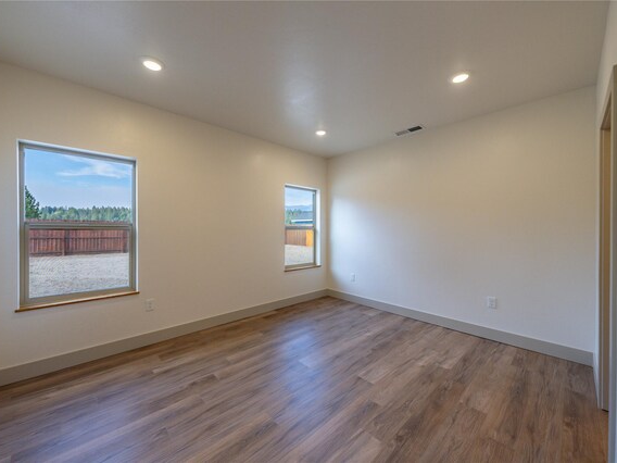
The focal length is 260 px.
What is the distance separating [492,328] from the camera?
3138mm

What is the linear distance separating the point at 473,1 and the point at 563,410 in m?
2.80

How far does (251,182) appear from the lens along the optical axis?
3.82m

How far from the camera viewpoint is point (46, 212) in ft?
7.54

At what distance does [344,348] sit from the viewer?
2854 millimetres

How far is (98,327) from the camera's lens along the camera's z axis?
2.50m

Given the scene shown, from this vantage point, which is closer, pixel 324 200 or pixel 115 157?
pixel 115 157

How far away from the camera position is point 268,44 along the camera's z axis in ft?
6.26

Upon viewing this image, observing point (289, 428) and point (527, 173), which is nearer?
point (289, 428)

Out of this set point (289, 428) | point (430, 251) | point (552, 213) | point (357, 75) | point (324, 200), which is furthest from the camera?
point (324, 200)

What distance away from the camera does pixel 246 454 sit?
4.93 ft

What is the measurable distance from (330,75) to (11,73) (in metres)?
2.66

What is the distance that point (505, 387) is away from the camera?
2.23 metres

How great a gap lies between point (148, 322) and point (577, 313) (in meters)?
4.37

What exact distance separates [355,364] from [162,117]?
132 inches

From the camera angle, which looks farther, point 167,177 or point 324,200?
point 324,200

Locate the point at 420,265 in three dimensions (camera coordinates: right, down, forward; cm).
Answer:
(156, 48, 374)

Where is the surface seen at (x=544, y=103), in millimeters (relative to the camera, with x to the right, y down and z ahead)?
(2403, -1304, 2789)

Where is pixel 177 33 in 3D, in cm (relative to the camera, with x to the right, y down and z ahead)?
(-92, -138, 179)

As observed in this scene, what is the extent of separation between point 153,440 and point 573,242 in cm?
386

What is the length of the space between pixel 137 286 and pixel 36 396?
1.10 meters

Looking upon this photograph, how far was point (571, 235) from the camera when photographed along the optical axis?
2665 mm

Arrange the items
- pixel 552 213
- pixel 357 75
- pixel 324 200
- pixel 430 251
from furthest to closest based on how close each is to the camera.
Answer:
pixel 324 200 → pixel 430 251 → pixel 552 213 → pixel 357 75
